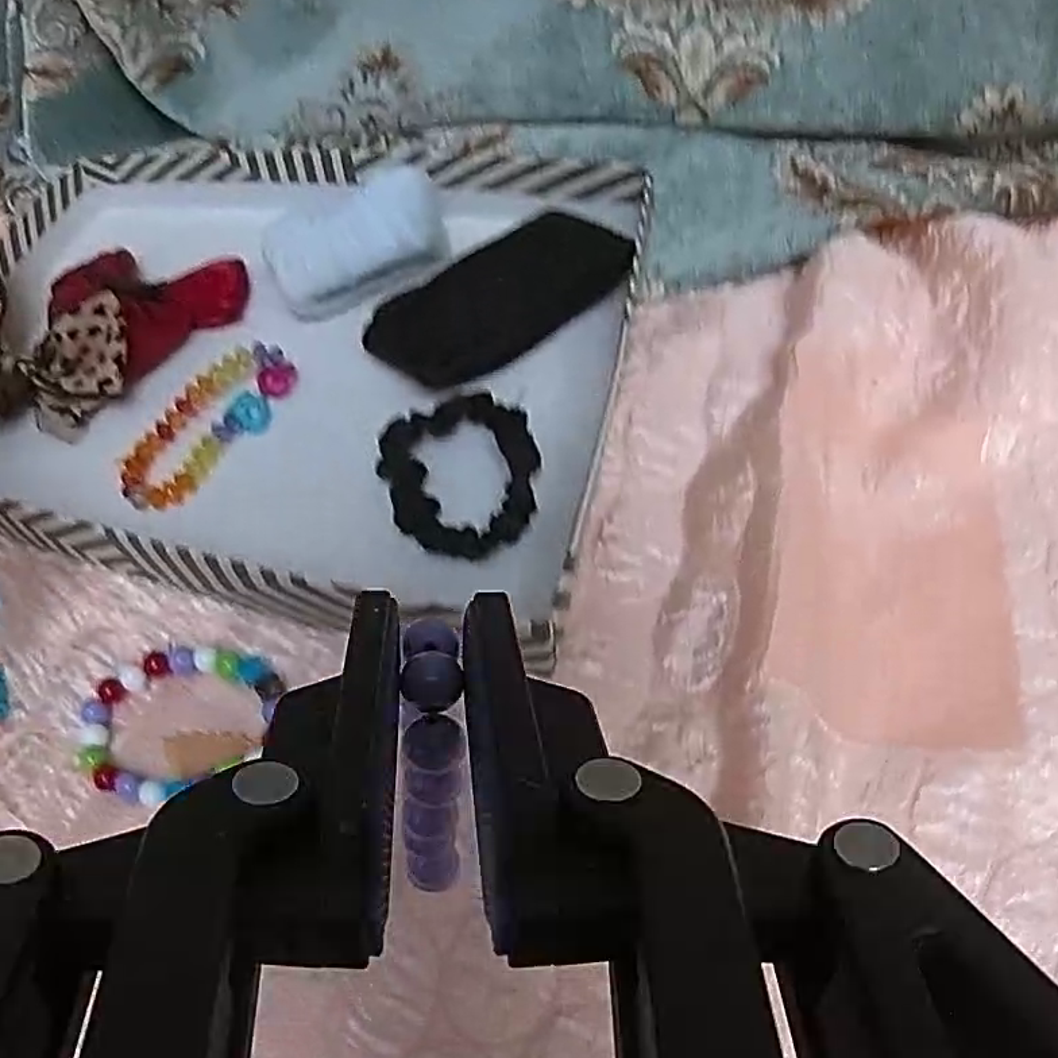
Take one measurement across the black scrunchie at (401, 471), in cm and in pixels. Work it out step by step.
Actual size: about 5.4 cm
Edge pixels: (393, 507), (538, 451)
Size in pixels = sqrt((538 - 393)^2 + (507 - 451)^2) = 155 px
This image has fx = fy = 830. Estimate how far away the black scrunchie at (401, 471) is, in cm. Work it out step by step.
Depth = focal length * actual size / size in pixels = 830 * 5.4 / 155 = 28.9 cm
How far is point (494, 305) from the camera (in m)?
0.322
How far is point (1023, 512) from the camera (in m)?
0.240
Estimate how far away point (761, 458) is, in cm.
26.2
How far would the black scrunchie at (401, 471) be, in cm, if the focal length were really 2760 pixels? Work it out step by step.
Depth = focal length * actual size / size in pixels = 2760 * 5.4 / 155 = 96.2 cm
